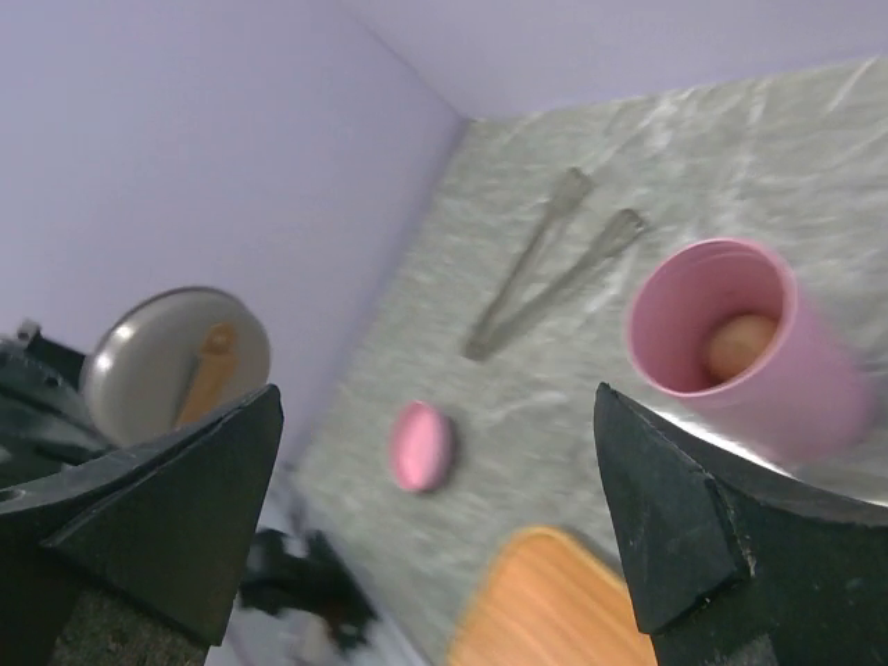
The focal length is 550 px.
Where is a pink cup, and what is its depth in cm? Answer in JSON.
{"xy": [802, 403], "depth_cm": 33.4}
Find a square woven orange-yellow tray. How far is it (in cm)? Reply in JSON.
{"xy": [550, 607], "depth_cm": 48.4}
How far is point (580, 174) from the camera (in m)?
0.712
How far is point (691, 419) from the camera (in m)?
0.472
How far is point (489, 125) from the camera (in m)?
0.936
